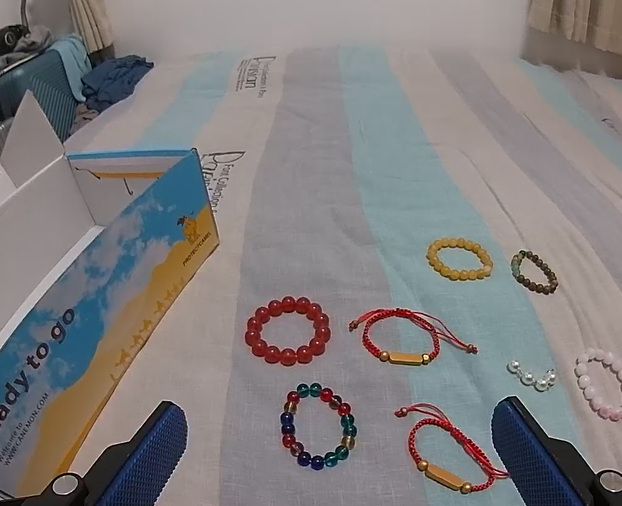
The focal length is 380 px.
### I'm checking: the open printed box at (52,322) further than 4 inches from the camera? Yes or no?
yes

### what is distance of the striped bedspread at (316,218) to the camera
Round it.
around 46 centimetres

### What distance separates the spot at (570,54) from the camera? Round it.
around 107 centimetres

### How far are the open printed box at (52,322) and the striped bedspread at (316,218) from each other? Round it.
around 32 centimetres

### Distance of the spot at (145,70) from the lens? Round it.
around 105 centimetres

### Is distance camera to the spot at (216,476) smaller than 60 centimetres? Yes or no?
yes

